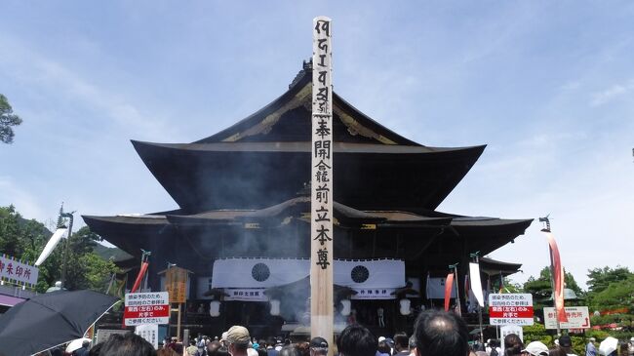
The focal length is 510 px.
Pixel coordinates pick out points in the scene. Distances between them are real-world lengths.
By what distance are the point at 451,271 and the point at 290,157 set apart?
5547 mm

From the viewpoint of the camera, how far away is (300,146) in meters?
15.0

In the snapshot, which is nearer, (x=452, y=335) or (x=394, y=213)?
(x=452, y=335)

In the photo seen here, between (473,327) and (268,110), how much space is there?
855 centimetres

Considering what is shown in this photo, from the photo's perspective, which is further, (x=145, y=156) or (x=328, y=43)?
(x=145, y=156)

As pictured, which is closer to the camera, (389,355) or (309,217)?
(389,355)

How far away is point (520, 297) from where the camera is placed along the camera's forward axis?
8953mm

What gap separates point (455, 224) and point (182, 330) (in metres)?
7.74

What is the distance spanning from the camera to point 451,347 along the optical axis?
7.13 feet

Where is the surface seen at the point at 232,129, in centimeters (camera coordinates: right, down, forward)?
(-261, -151, 1569)

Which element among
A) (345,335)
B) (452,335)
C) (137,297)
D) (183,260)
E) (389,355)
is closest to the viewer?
(452,335)

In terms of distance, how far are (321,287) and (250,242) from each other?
226 inches

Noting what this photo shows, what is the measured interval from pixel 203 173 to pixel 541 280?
34.0 meters

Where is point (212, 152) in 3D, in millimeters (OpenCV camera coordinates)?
(-2997, -725, 14484)

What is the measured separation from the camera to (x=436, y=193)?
17109 millimetres

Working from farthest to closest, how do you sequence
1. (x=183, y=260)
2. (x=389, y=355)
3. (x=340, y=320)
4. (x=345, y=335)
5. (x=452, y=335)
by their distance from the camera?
(x=183, y=260) → (x=340, y=320) → (x=389, y=355) → (x=345, y=335) → (x=452, y=335)

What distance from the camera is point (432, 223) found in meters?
12.7

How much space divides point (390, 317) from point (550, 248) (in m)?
4.32

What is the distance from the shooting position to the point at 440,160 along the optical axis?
1481 cm

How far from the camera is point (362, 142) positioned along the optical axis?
15.9m

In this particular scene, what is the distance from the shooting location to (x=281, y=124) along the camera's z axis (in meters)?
16.0

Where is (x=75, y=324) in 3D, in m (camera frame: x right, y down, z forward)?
(-1.56, 0.95, 3.28)

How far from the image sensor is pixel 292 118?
16.1m
